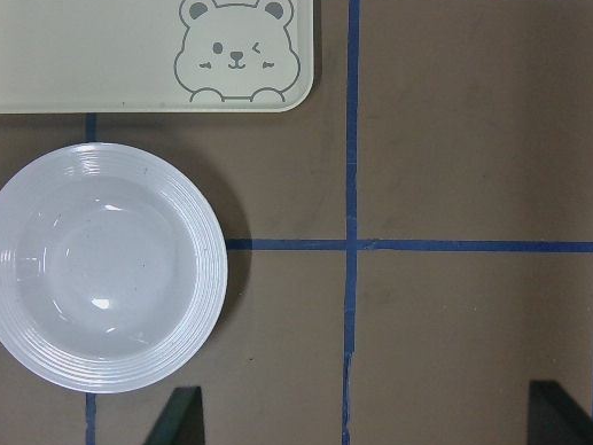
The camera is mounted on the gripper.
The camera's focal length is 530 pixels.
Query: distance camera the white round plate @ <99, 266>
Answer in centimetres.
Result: 51.2 cm.
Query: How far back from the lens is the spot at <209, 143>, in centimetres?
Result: 50.4 cm.
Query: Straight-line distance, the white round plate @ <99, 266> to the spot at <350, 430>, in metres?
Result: 0.285 m.
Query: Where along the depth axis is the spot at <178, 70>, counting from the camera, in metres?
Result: 0.498 m.
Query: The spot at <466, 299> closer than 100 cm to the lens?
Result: Yes.
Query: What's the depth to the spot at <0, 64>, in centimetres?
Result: 50.5 cm.
